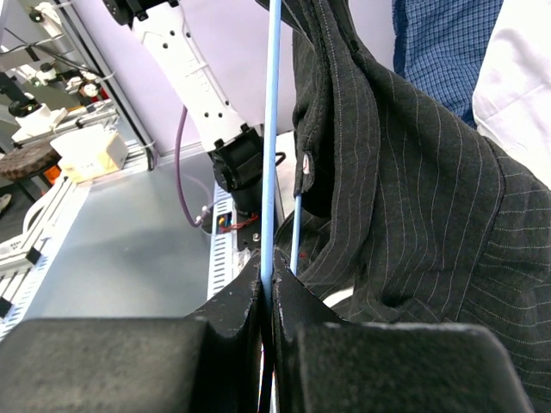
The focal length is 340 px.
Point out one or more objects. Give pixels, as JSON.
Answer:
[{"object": "shirt", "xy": [404, 198]}, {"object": "hanger", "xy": [274, 129]}, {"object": "wire", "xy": [269, 289]}]

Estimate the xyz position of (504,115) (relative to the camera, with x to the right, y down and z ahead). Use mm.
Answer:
(270, -110, 393)

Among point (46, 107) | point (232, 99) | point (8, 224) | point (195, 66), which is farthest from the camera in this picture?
point (8, 224)

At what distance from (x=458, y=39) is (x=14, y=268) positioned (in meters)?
0.916

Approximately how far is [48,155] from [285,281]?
169.5 cm

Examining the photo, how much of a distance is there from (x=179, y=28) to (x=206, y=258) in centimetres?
33.3

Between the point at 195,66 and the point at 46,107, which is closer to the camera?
the point at 195,66

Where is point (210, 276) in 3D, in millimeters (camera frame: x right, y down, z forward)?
(-99, 102, 514)

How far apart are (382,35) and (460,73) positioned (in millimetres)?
226

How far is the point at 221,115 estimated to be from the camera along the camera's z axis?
47.1cm

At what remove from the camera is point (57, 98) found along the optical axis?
130.4 cm

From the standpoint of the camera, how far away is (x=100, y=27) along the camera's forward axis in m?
0.649

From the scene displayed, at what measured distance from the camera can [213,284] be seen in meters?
0.500

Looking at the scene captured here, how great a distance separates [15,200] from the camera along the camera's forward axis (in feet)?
8.464

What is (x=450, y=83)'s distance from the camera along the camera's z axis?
55.2 centimetres

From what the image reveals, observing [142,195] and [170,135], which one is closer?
[142,195]

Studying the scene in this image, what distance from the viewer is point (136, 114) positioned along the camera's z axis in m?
0.772

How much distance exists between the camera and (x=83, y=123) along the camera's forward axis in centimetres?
114.6
